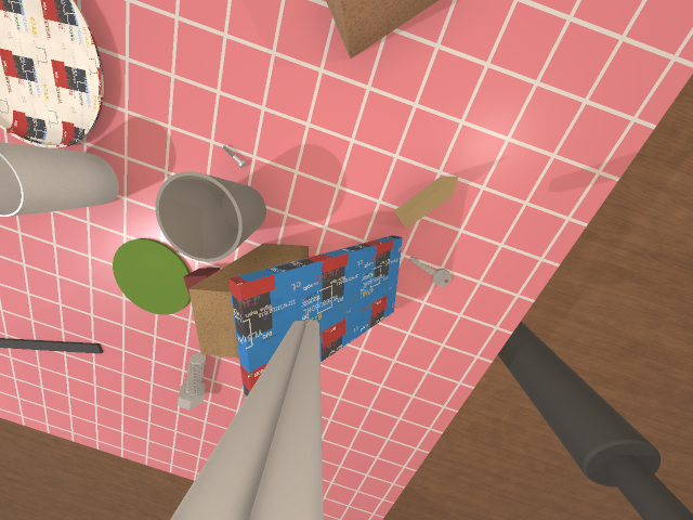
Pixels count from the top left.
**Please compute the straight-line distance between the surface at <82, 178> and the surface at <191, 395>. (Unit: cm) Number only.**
29.4

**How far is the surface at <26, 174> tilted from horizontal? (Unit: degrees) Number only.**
90

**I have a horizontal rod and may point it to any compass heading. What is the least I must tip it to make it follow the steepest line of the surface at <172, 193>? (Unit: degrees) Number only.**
81

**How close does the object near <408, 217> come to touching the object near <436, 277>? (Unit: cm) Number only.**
3.2

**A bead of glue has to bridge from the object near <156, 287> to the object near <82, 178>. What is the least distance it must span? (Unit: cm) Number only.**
4.7

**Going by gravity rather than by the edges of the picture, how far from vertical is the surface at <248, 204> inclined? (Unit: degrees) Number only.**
9

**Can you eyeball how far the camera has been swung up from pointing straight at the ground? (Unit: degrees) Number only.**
19

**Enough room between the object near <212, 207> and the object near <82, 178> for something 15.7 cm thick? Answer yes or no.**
No

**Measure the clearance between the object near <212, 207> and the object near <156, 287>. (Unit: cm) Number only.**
8.1

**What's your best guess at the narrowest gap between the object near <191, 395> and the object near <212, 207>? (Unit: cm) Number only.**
18.5

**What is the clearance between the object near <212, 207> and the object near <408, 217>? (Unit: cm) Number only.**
13.1

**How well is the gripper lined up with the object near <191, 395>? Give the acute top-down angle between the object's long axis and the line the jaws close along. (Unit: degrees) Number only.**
70

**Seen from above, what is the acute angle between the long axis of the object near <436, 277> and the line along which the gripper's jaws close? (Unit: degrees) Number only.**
33

